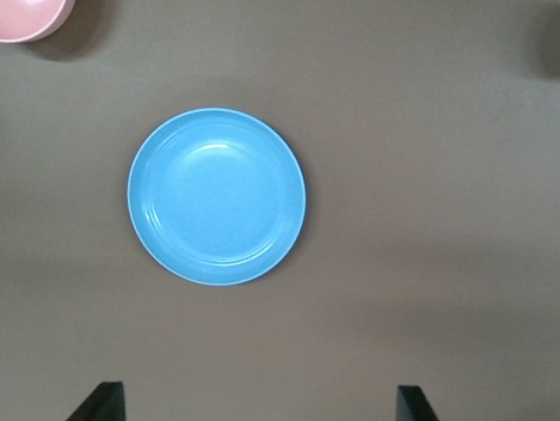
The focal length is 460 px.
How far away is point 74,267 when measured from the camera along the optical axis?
1.852 ft

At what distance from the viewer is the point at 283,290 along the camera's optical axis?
0.56 meters

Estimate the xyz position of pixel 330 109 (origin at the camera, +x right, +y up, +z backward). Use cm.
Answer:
(5.6, 11.2, -52.0)

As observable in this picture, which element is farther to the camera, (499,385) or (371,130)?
(499,385)

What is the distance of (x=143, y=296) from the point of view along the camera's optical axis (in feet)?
1.86

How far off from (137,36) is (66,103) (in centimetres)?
11.2

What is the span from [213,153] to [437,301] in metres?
0.32

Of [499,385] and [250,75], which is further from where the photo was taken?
[499,385]

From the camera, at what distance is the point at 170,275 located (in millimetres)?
561

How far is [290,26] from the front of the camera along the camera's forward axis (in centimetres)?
50.7

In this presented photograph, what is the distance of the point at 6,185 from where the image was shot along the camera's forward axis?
55.2 centimetres

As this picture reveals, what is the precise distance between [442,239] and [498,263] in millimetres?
75

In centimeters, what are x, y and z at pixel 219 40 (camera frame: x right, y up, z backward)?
(-6.6, 18.6, -51.4)

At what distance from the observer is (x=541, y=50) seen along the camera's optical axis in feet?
1.63

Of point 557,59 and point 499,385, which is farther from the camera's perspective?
point 499,385

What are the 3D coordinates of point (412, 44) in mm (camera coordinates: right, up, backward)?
(144, 180, -504)

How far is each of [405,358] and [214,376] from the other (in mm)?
241

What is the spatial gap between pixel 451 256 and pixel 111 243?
40.6 centimetres

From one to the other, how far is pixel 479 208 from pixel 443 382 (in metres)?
0.22

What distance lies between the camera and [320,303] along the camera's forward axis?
557 mm

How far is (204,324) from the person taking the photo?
56.9 centimetres
